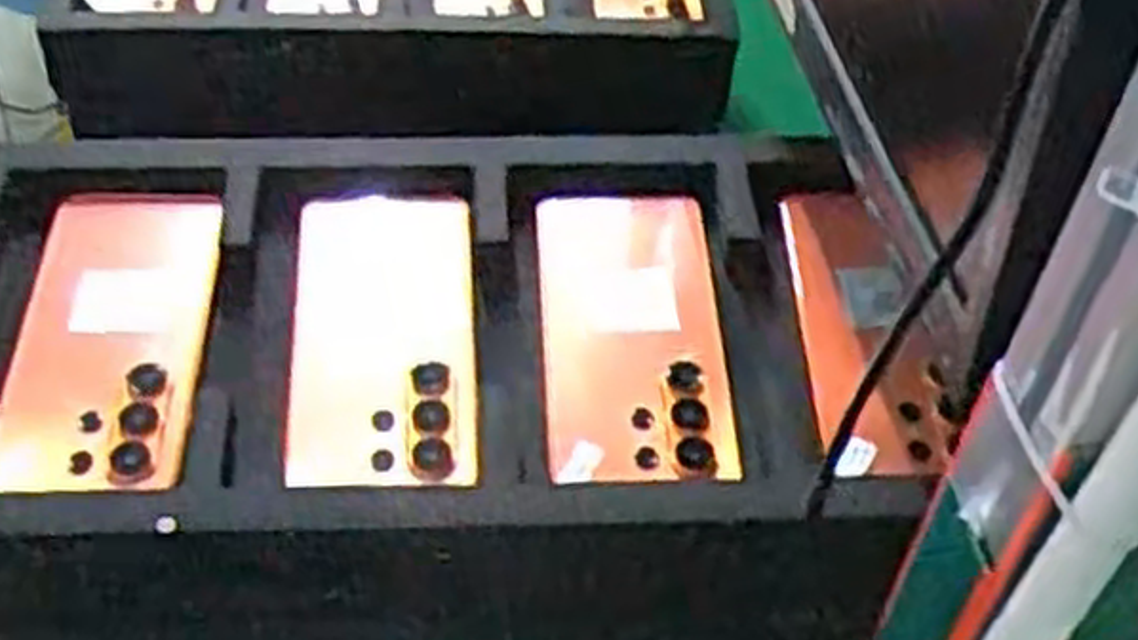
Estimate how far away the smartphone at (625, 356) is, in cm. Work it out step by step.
Edges: (631, 197), (646, 481)
True size across the view: about 12.7 cm
Size in pixels = sqrt((646 - 631)^2 + (481 - 197)^2) = 284 px
Focal length: about 1450 px
Depth = focal length * true size / size in pixels = 1450 * 12.7 / 284 = 64.8 cm
